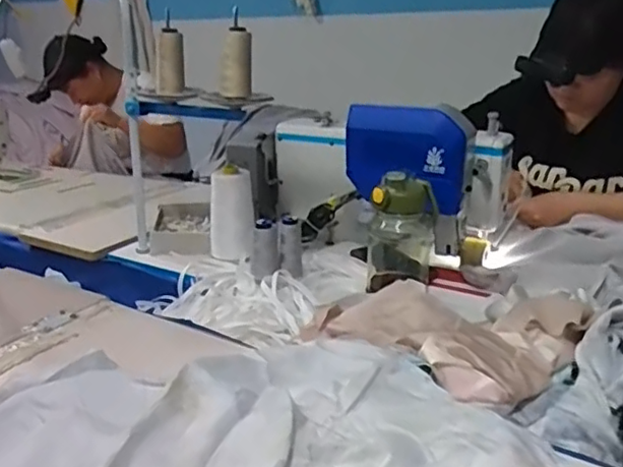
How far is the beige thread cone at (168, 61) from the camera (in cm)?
105.6
